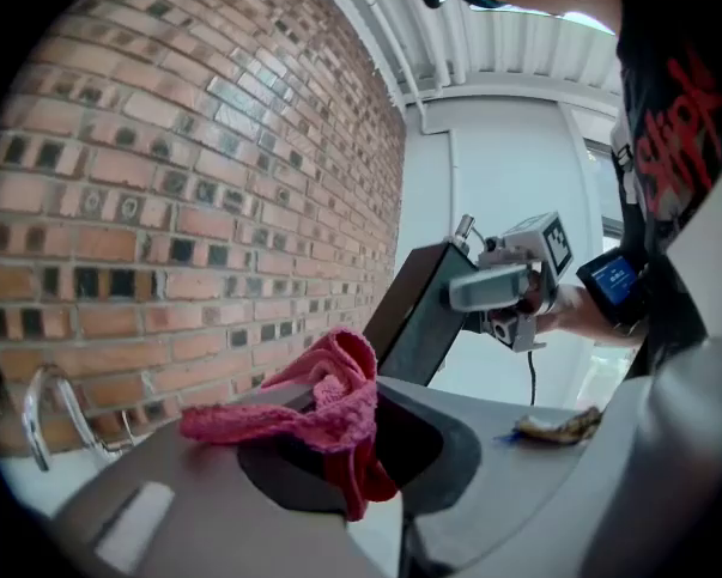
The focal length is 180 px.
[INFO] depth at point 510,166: 82.4 cm.
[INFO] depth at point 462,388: 97.3 cm.
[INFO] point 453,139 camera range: 98.1 cm.
